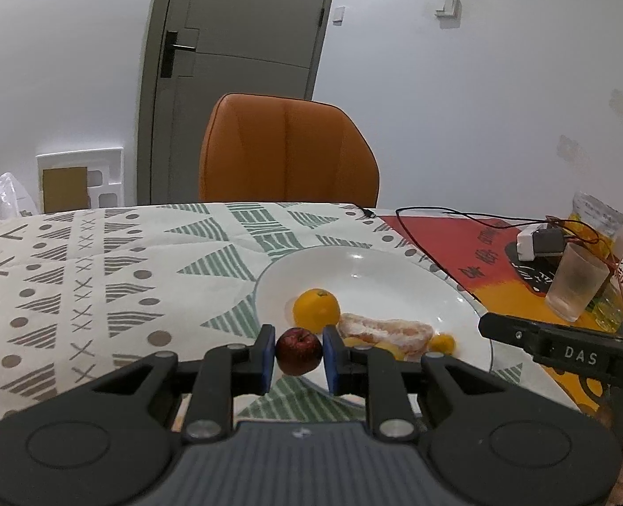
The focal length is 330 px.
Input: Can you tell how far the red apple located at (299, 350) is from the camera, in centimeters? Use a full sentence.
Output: The estimated depth of the red apple located at (299, 350) from the camera is 13.0 centimeters.
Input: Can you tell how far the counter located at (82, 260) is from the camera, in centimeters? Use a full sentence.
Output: The estimated depth of the counter located at (82, 260) from the camera is 28.8 centimeters.
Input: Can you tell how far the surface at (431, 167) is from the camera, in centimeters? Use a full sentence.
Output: The estimated depth of the surface at (431, 167) from the camera is 103.9 centimeters.
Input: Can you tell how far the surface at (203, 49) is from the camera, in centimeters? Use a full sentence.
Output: The estimated depth of the surface at (203, 49) from the camera is 127.8 centimeters.
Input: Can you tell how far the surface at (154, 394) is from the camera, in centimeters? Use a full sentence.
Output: The estimated depth of the surface at (154, 394) from the camera is 6.9 centimeters.
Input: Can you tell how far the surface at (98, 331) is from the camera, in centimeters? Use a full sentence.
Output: The estimated depth of the surface at (98, 331) from the camera is 21.0 centimeters.
